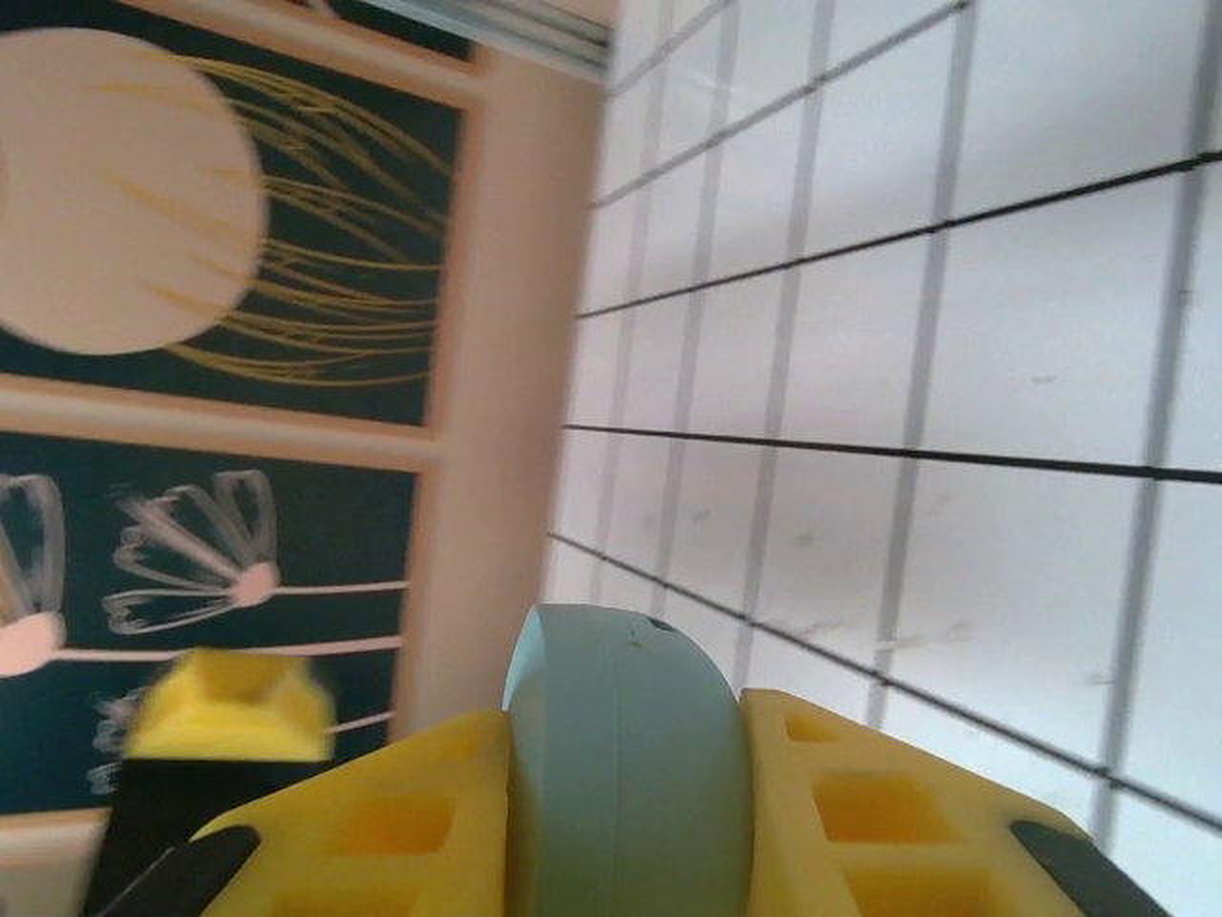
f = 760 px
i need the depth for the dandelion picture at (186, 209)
632 mm
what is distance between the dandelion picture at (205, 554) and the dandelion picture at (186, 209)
295 mm
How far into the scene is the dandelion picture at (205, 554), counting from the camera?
649 mm
